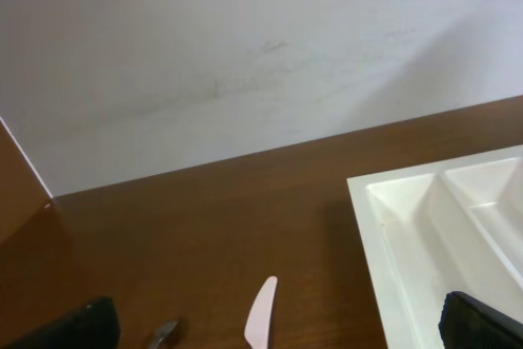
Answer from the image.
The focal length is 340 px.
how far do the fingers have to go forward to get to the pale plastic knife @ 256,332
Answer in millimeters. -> 137 millimeters
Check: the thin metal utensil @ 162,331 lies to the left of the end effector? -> yes
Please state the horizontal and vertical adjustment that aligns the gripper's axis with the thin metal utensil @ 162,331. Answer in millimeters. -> 108 millimeters to the left / 179 millimeters down
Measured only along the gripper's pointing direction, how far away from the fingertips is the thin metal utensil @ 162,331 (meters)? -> 0.150 meters
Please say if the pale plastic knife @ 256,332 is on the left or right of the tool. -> left
